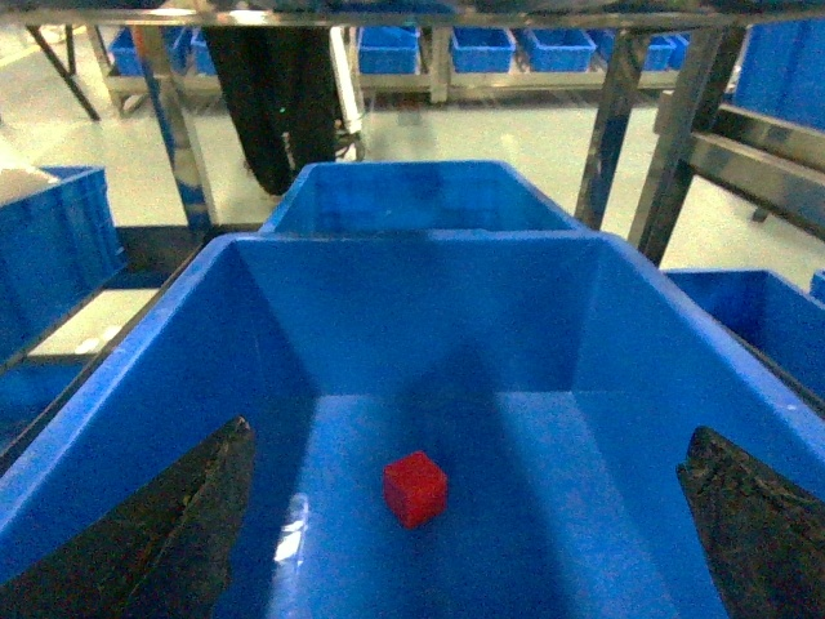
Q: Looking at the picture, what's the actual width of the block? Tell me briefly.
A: The width of the block is 5 centimetres.
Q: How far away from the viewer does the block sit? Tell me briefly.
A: From where the picture was taken, the block is about 38 centimetres away.
